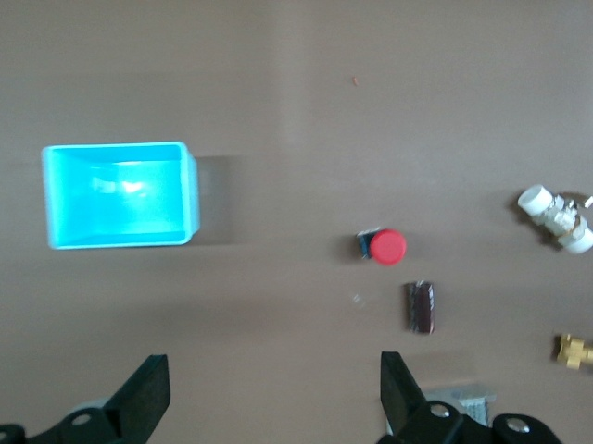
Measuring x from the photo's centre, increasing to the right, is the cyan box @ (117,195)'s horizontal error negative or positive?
Negative.

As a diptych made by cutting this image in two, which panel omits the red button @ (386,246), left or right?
Left.

